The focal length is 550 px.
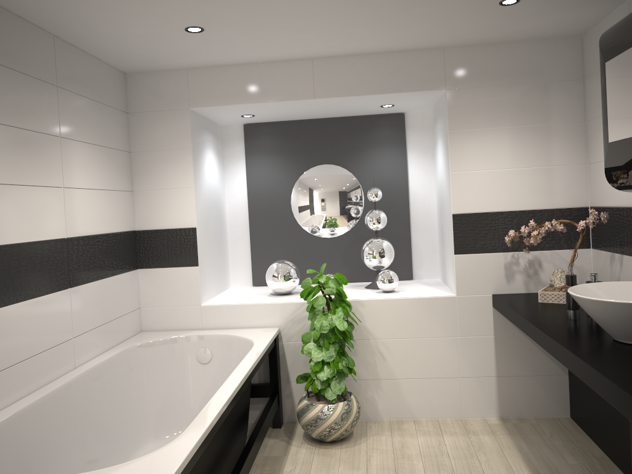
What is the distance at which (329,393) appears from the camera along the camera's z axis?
343 centimetres

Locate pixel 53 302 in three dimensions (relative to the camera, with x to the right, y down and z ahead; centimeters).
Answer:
(-138, 44, 288)

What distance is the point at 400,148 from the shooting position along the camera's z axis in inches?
179

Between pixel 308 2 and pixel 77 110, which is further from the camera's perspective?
pixel 77 110

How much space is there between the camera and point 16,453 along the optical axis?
2359 millimetres

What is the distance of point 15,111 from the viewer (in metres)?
2.64

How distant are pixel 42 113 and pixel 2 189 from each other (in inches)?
21.3

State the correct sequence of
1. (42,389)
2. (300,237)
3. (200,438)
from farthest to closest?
(300,237) > (42,389) > (200,438)

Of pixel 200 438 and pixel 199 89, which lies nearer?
pixel 200 438

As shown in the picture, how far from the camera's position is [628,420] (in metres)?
2.81

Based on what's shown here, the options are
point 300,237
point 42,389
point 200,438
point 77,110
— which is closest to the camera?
point 200,438

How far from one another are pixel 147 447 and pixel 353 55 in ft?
9.50

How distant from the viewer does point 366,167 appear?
4.57 m

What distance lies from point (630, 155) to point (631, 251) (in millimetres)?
805

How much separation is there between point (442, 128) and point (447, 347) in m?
1.55

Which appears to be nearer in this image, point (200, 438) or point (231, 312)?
point (200, 438)

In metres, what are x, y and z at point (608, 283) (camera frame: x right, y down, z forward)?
(1.41, 0.31, 2.64)

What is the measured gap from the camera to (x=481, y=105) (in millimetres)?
3671

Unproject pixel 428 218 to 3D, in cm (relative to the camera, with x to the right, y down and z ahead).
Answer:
(94, 0, 456)

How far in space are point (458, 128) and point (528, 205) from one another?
698 millimetres

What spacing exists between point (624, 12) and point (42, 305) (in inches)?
137

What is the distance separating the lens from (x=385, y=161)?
4.56 meters

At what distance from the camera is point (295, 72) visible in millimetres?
3786
